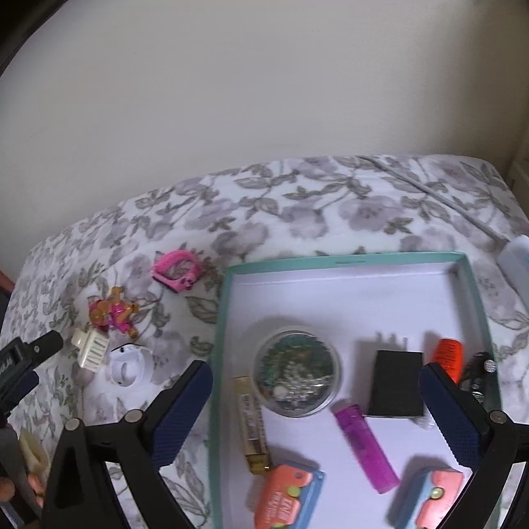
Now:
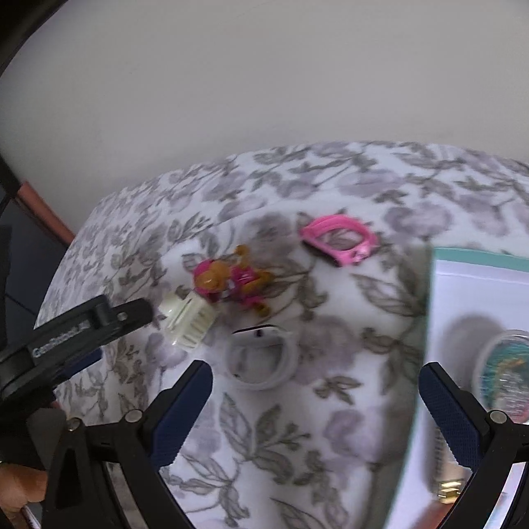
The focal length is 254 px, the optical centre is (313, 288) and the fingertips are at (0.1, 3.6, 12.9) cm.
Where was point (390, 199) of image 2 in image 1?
[221, 226]
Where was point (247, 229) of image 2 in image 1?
[125, 271]
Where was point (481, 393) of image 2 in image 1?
[257, 381]
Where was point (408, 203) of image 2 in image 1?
[234, 227]
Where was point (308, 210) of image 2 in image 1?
[162, 249]
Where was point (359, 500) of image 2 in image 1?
[205, 471]
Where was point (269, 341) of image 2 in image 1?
[132, 355]
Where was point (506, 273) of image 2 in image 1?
[314, 272]
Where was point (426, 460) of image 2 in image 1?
[241, 438]
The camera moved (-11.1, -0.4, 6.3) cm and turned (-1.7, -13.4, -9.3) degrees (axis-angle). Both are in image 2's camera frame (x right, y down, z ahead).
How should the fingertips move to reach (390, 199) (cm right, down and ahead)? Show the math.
Same point in image 1: (221, 226)
Lens distortion: too large to triangulate
Depth ≈ 24.9 cm
Right of the camera ≈ 8.2 cm
Down from the camera ≈ -9.5 cm
Offset = (right, down, depth) − fingertips = (8.2, -9.5, 24.9) − (0.1, 3.6, 12.9) = (8.1, -13.1, 12.0) cm
Between the fingers? no
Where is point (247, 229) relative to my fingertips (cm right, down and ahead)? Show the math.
Same point in image 1: (125, 271)
Lens distortion: too large to triangulate
Depth ≈ 27.6 cm
Right of the camera ≈ -7.5 cm
Down from the camera ≈ -6.7 cm
Offset = (right, down, depth) − fingertips = (-7.5, -6.7, 27.6) − (0.1, 3.6, 12.9) = (-7.6, -10.3, 14.7) cm
Between the fingers? no
